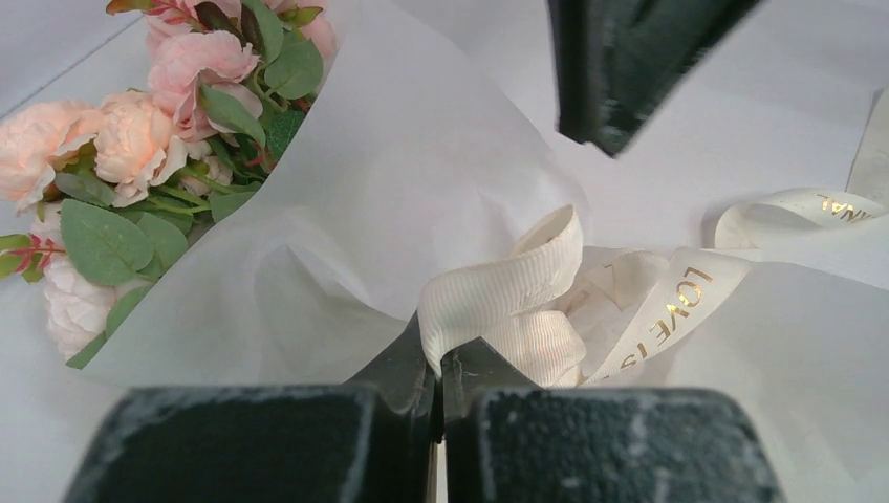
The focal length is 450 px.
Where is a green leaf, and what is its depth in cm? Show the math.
Pixel: (106, 243)
Edge pixels: (90, 281), (113, 212)
Size in the image = √((113 - 90)² + (281 - 212)²) = 73 px
True size ≈ 3.8 cm
Depth = focal length × true size / size in the image = 450 × 3.8 / 73 = 23.4 cm
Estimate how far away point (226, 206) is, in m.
0.268
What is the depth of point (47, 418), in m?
0.258
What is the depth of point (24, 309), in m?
0.294
